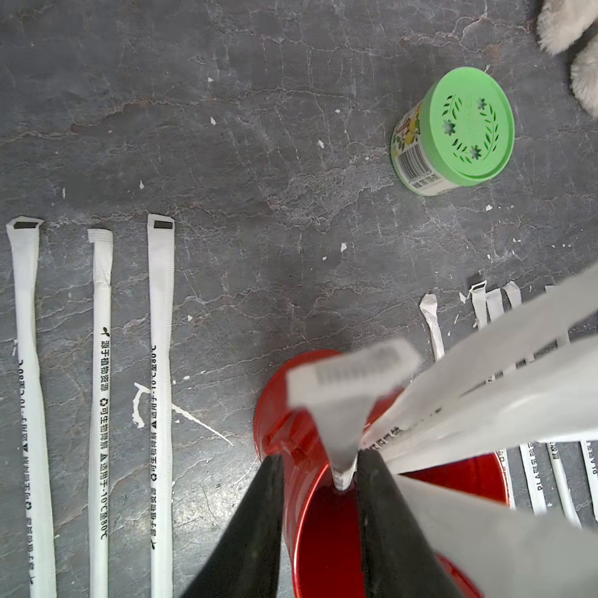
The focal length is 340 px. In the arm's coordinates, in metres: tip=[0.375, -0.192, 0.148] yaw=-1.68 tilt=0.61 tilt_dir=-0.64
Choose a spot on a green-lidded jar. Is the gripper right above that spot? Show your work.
Green-lidded jar: at (453, 138)
Where the gripper would land: (254, 378)
Error right in the picture ~ 0.115 m
Error up in the picture ~ 0.143 m
Picture right, in the arm's axes = (cos(yaw), sin(yaw)) = (cos(-1.68), sin(-1.68)) = (-0.109, -0.994)
Picture up, in the arm's axes = (-sin(yaw), cos(yaw)) = (0.994, -0.109)
Move = error right * picture right + error up * picture up = 0.115 * (-0.109, -0.994) + 0.143 * (0.994, -0.109) = (0.130, -0.130) m
Goal = tip + move = (0.375, -0.192) + (0.130, -0.130) = (0.505, -0.322) m
Distance to move = sqrt(0.130**2 + (-0.130)**2) = 0.184 m
Lined up (within 0.02 m)? 0.184 >= 0.02, so no
